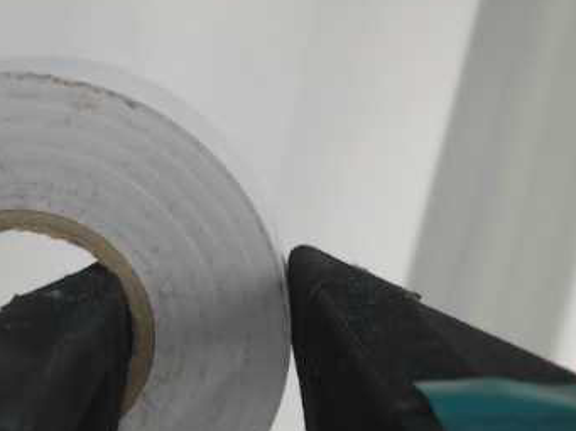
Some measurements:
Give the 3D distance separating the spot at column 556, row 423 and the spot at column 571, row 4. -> 22.6 cm
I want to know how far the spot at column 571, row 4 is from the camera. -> 30.3 cm
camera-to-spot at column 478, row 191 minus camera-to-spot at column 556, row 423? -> 21.2 cm
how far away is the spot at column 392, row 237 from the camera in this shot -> 30.7 cm
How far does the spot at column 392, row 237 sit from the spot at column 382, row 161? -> 2.2 cm
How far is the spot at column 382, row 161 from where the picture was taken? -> 30.8 cm
